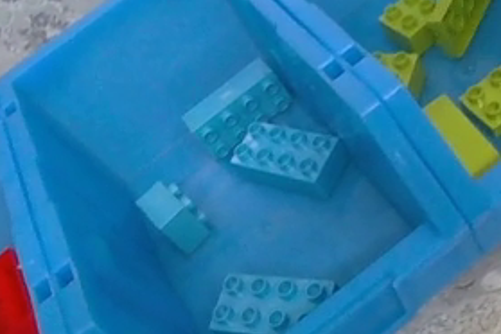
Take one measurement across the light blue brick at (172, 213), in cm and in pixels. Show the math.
True size ≈ 4.4 cm
Endpoints: (149, 188), (200, 244)
Apparent size = √((200 − 149)² + (244 − 188)²) = 76 px
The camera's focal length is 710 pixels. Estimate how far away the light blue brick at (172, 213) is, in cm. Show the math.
Depth = focal length × true size ÷ apparent size = 710 × 4.4 ÷ 76 = 41.1 cm
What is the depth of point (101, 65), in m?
0.425
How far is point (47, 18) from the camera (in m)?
0.571
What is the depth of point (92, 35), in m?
0.414
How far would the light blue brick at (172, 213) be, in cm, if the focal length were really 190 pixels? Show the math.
Depth = focal length × true size ÷ apparent size = 190 × 4.4 ÷ 76 = 11.0 cm
